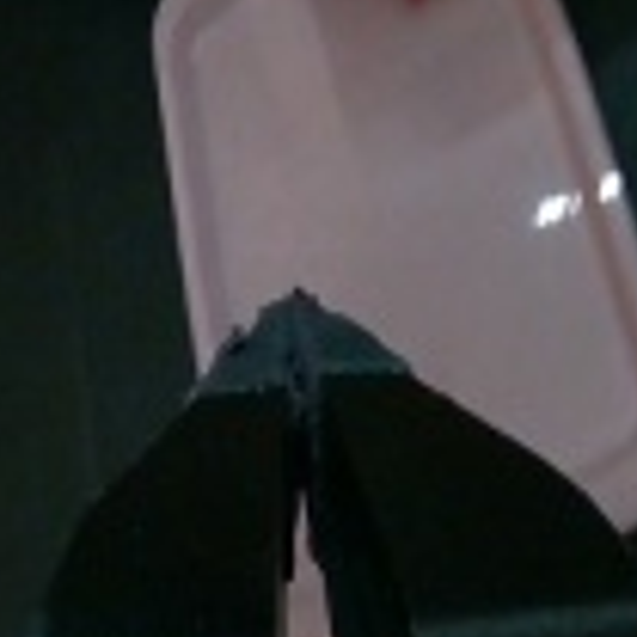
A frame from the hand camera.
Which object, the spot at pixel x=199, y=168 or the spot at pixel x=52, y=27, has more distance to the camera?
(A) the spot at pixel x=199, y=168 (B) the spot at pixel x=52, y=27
(B)
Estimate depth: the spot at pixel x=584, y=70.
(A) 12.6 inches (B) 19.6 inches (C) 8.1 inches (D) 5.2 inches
(A)
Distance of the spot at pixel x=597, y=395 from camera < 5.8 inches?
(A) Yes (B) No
(B)
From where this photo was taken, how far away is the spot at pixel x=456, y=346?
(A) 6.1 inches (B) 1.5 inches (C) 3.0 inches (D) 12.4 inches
(D)
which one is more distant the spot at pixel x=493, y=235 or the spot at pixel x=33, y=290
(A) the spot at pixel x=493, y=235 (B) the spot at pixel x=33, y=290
(B)
